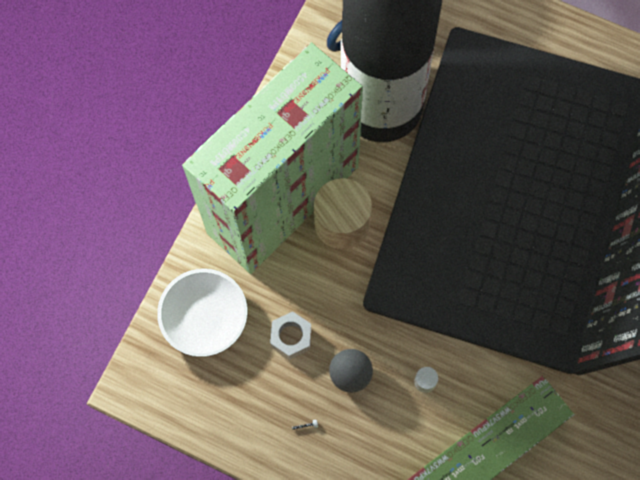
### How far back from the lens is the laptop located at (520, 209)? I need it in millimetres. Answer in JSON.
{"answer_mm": 1181}

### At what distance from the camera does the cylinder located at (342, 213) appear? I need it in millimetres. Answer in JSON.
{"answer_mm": 1138}

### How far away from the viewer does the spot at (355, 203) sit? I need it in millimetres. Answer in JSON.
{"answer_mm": 1141}

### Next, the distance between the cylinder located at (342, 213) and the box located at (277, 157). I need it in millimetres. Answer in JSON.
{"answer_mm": 159}

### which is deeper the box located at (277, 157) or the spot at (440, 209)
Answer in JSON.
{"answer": "spot at (440, 209)"}

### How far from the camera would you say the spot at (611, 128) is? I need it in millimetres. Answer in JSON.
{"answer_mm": 1206}

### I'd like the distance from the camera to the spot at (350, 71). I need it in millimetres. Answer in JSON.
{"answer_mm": 1094}

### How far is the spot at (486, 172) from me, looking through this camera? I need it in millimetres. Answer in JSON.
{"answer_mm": 1195}

